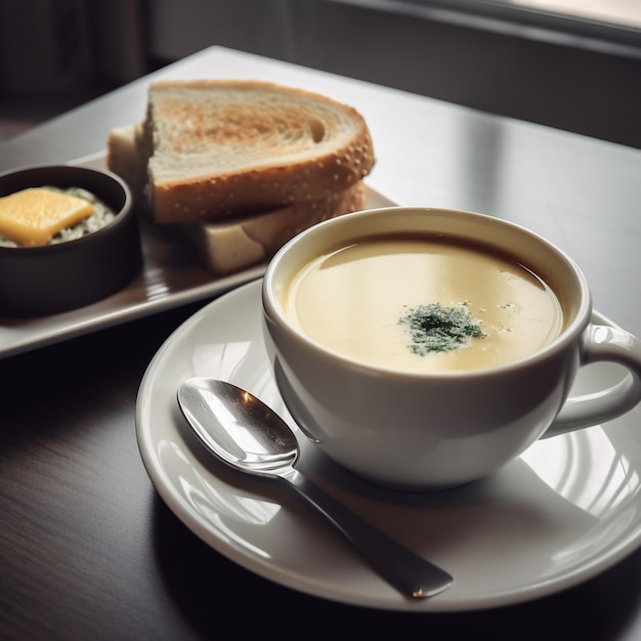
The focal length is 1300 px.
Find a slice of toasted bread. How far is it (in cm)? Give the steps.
Location: (237, 229)
Endpoints: (108, 166), (361, 207)
Size in the image = √((361 − 108)² + (207 − 166)²) = 256 px
True size ≈ 12.2 cm
Depth = focal length × true size ÷ size in the image = 1300 × 12.2 ÷ 256 = 62.0 cm
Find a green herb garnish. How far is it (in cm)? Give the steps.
Location: (439, 328)
Endpoints: (399, 324), (479, 328)
Size in the image = √((479 − 399)² + (328 − 324)²) = 80 px
True size ≈ 2.7 cm
Depth = focal length × true size ÷ size in the image = 1300 × 2.7 ÷ 80 = 43.9 cm
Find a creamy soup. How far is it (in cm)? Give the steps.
Location: (423, 305)
Endpoints: (284, 295), (562, 315)
Size in the image = √((562 − 284)² + (315 − 295)²) = 279 px
True size ≈ 9.8 cm
Depth = focal length × true size ÷ size in the image = 1300 × 9.8 ÷ 279 = 45.7 cm
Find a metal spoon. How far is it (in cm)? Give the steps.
Location: (276, 461)
Endpoints: (182, 383), (434, 594)
Size in the image = √((434 − 182)² + (594 − 383)²) = 329 px
True size ≈ 11.2 cm
Depth = focal length × true size ÷ size in the image = 1300 × 11.2 ÷ 329 = 44.3 cm
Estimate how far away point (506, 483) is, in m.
0.435
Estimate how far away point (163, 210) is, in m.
0.617
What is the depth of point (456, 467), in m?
0.415
